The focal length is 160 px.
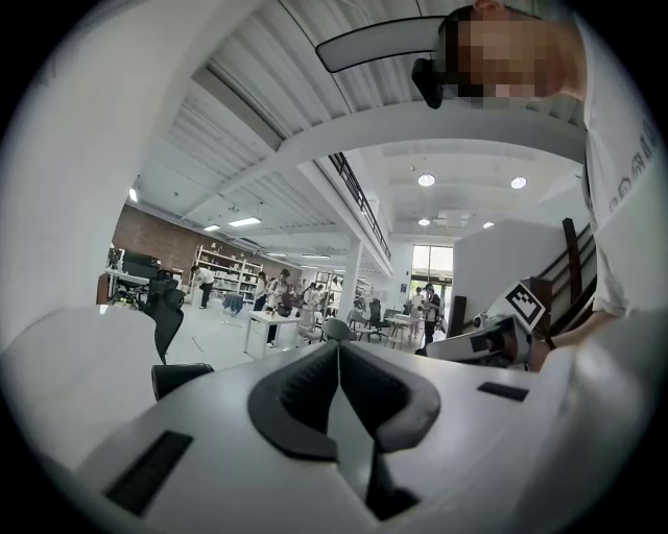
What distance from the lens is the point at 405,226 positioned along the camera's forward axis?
24.308 ft

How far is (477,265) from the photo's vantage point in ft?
4.97

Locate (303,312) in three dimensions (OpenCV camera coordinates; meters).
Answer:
(-0.676, 1.041, 3.388)

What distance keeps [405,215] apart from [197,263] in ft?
28.98

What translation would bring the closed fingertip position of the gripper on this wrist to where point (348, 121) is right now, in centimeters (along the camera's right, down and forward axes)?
(11.6, -129.6, 96.0)

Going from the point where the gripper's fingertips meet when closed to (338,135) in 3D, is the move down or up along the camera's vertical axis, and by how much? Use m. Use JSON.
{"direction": "up", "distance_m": 1.171}

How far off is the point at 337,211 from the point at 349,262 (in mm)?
1364

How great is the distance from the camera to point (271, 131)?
4.170 ft

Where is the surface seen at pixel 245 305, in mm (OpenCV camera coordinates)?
(-3126, 1407, 5108)

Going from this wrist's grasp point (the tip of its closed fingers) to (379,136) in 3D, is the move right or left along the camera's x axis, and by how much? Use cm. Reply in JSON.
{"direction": "right", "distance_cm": 35.0}

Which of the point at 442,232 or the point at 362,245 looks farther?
the point at 442,232

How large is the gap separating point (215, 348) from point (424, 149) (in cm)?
681.1

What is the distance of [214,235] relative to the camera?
449.8cm

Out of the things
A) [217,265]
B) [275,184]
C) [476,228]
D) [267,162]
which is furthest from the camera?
[476,228]

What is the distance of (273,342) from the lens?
9.502 ft

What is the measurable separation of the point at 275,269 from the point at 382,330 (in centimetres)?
426.2

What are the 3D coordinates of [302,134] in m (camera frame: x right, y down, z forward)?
(-0.316, -1.331, 1.299)

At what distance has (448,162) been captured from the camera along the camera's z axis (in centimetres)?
368.8

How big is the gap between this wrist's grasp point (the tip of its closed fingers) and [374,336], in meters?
4.83

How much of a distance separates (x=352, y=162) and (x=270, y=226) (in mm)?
2914

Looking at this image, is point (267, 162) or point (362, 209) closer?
point (267, 162)

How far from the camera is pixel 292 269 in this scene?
5668 millimetres

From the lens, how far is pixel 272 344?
287.6 cm

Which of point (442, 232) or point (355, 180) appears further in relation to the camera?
point (442, 232)

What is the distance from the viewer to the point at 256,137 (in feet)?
3.85

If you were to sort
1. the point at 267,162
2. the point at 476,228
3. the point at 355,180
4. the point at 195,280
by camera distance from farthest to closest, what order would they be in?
the point at 476,228 → the point at 195,280 → the point at 355,180 → the point at 267,162

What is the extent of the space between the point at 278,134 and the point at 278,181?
962 mm
